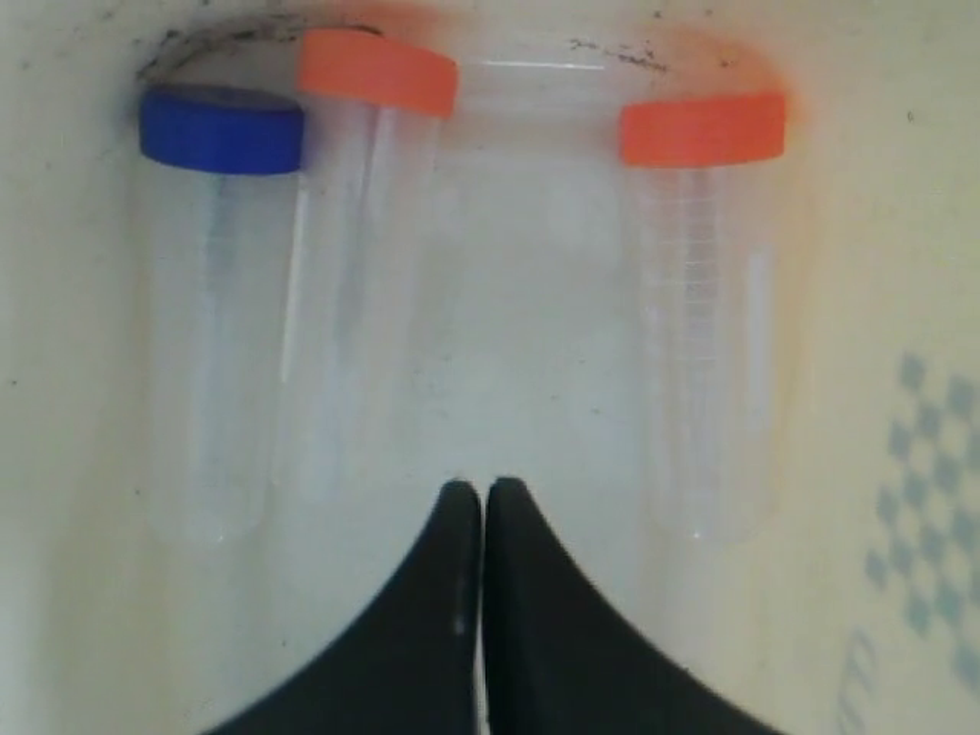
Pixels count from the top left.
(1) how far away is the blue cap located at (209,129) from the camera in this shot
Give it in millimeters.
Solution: 151 millimeters
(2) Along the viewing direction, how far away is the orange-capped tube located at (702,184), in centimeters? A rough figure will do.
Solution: 18 centimeters
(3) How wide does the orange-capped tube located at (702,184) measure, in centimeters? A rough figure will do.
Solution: 3 centimeters
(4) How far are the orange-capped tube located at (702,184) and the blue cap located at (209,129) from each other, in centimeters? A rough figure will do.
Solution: 11 centimeters
